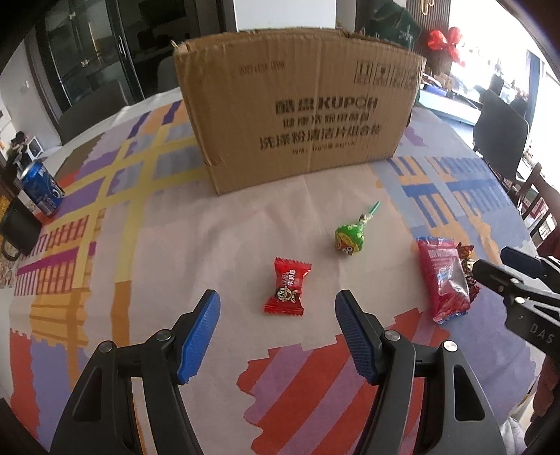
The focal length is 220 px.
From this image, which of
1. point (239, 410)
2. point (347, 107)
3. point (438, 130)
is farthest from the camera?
point (438, 130)

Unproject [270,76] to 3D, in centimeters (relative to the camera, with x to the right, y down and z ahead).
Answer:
(-0.5, -11.6, 12.2)

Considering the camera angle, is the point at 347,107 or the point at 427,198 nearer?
the point at 347,107

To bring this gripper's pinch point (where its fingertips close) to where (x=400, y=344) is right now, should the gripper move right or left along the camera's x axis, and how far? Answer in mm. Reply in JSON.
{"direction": "right", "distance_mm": 46}

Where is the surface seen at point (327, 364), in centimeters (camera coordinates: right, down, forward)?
(3.6, 9.1, 13.3)

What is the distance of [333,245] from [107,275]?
0.23 meters

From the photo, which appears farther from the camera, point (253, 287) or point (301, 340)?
point (253, 287)

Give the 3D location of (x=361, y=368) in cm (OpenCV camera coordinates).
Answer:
(3.3, 5.1, 6.9)

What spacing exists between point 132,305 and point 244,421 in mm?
137

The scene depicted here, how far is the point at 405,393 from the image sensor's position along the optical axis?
42 millimetres

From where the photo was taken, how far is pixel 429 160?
24.8 centimetres

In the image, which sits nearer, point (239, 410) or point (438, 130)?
point (239, 410)

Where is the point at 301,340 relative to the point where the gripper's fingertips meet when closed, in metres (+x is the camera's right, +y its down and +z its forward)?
(0.018, 0.040, 0.013)

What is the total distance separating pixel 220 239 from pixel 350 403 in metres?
0.17

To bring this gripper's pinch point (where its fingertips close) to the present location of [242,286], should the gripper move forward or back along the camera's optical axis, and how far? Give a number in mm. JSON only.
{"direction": "forward", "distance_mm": 36}

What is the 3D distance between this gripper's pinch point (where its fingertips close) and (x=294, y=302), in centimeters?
2.5

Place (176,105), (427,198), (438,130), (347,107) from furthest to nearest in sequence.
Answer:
(176,105) > (438,130) > (427,198) > (347,107)

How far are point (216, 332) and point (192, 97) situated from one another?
17.3cm

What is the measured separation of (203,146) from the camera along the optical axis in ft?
0.52

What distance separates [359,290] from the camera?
0.16 metres

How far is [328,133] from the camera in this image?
0.18 metres

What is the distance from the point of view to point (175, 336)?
7.1cm

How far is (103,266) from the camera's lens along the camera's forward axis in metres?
0.18

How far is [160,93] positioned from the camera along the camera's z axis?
1.530 feet

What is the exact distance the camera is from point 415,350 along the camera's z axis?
0.206 feet

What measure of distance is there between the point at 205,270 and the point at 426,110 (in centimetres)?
55.8

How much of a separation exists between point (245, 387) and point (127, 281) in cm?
14.6
